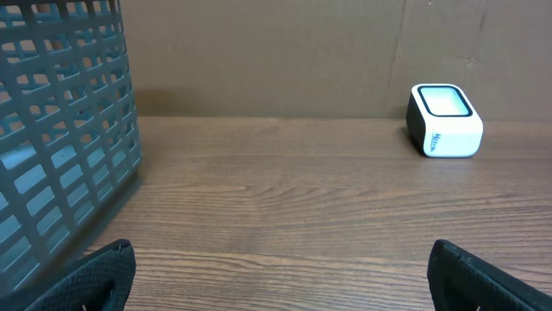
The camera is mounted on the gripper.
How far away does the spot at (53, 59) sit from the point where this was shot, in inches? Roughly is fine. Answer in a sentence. Seen from the camera, the spot at (53, 59) lies at a depth of 9 inches.
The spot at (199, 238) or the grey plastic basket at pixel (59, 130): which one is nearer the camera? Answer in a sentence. Looking at the spot at (199, 238) and the grey plastic basket at pixel (59, 130), what sits nearer the lens is the grey plastic basket at pixel (59, 130).
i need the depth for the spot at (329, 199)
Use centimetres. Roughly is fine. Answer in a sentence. The depth of the spot at (329, 199) is 38 centimetres.
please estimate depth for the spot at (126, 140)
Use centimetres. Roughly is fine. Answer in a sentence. The depth of the spot at (126, 140) is 35 centimetres.
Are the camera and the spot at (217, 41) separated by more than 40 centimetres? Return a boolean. true
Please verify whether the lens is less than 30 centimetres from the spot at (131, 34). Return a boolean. false
